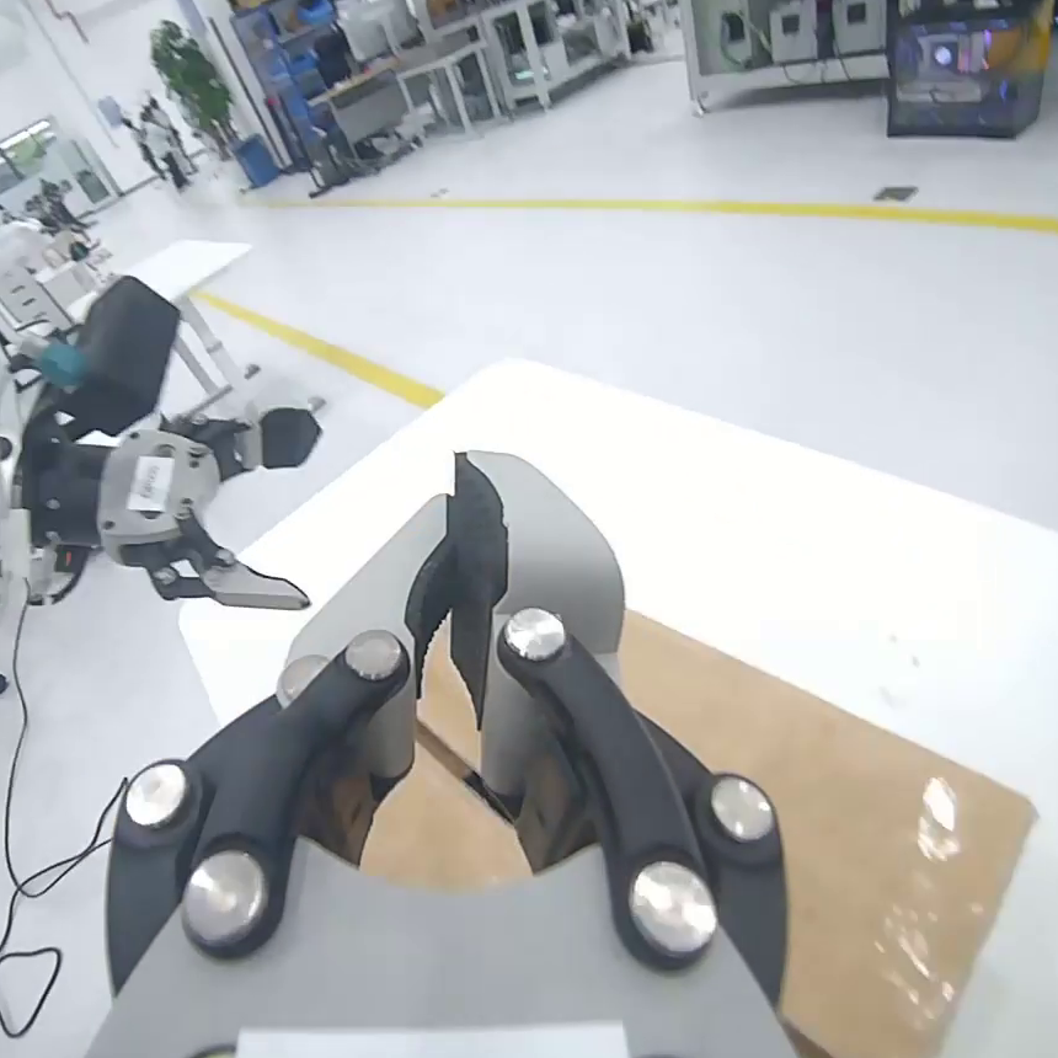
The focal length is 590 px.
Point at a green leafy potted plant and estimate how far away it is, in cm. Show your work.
Position in the image: (188, 89)
Opposite edges: (155, 27), (233, 141)
Size in pixels = √((233 - 155)² + (141 - 27)²) = 138 px
Real size ≈ 120.2 cm
Depth = focal length × real size / size in pixels = 590 × 120.2 / 138 = 513.9 cm
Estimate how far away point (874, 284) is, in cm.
162.9
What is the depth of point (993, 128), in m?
1.926
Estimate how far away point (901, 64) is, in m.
2.042
